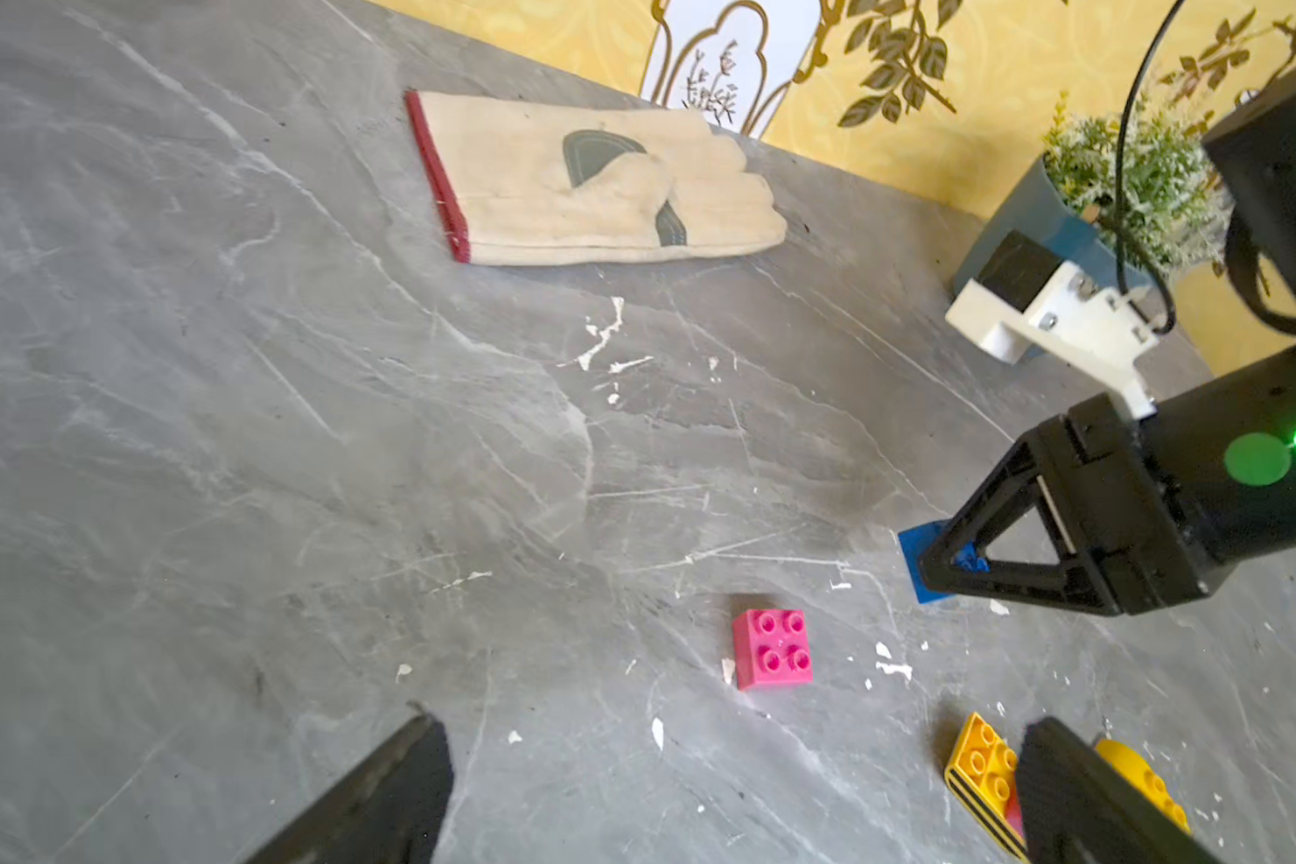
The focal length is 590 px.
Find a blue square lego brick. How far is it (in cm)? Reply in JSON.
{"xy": [915, 545], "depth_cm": 25.7}
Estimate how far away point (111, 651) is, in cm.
19.6
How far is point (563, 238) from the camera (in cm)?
35.5
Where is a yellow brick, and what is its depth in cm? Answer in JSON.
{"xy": [983, 765], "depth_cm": 28.7}
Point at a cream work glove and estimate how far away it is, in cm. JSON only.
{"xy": [599, 180], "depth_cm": 39.3}
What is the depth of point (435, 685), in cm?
22.9
